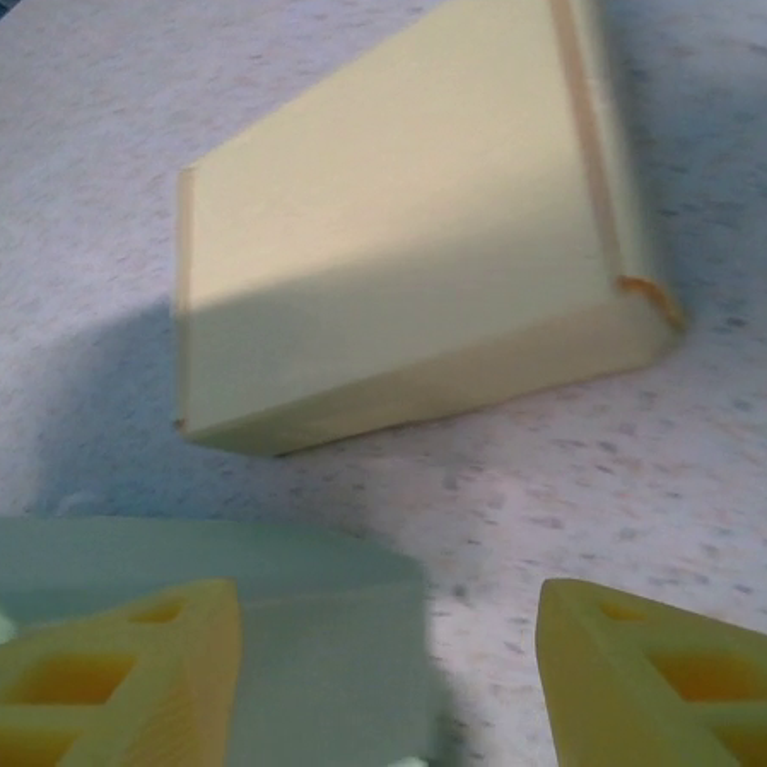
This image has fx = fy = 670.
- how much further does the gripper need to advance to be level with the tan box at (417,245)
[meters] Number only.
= 0.10
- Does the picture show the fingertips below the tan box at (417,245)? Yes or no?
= yes
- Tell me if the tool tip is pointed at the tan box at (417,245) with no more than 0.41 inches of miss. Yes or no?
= no
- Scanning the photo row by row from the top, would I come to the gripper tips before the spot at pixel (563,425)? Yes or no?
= no
